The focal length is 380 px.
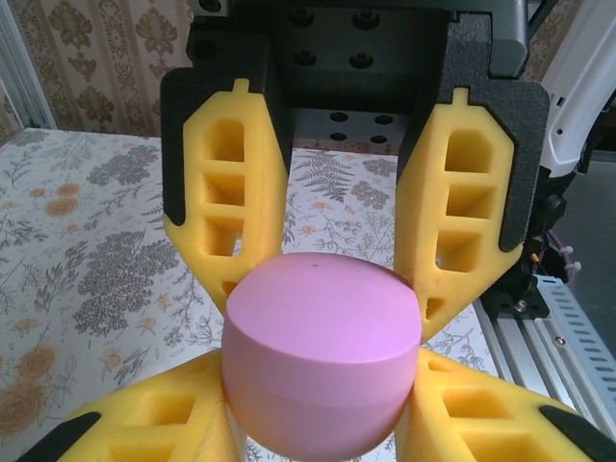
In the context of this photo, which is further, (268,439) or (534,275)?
(534,275)

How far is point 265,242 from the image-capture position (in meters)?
0.099

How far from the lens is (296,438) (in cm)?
6.2

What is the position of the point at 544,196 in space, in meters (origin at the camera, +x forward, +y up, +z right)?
(0.381, 0.036, 0.239)

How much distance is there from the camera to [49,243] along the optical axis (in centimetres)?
45.2

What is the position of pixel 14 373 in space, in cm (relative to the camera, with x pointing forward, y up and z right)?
(33.0, -12.7, -26.4)

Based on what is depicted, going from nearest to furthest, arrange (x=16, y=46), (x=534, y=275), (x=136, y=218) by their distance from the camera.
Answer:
(x=534, y=275)
(x=136, y=218)
(x=16, y=46)

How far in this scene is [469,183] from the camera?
87 millimetres

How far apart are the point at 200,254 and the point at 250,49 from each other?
5.2 centimetres

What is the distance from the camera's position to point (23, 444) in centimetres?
29.0

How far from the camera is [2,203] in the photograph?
50.3 cm

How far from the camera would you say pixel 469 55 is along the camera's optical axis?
0.275 feet

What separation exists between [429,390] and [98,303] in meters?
0.411

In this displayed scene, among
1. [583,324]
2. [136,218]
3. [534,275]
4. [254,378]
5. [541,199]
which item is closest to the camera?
[254,378]

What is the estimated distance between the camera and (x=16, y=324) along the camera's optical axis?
1.205ft

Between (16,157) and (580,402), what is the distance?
2.648 ft

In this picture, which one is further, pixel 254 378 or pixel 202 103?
pixel 202 103

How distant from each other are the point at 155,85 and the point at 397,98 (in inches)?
26.30

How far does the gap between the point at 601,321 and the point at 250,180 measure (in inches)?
19.56

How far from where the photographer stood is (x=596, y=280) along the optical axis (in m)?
0.479

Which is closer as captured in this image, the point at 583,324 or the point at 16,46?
the point at 583,324

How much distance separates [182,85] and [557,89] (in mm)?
371

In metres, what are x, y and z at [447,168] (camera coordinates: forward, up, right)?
(0.097, 0.016, 0.035)
